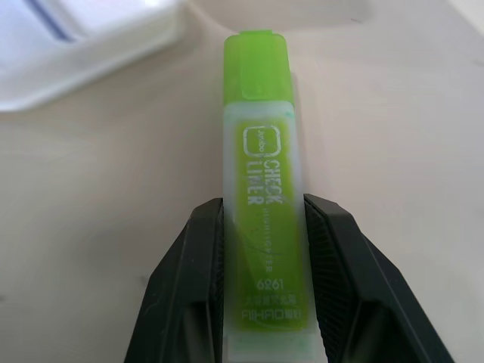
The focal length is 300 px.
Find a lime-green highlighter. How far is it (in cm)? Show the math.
Location: (264, 159)
Opposite edges: (224, 197), (302, 197)
Apparent size = 302 - 224 = 78 px
Actual size: about 2.2 cm
Depth = focal length * actual size / apparent size = 300 * 2.2 / 78 = 8.5 cm
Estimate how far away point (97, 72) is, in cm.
12.3
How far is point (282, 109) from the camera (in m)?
0.09
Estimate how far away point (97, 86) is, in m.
0.12
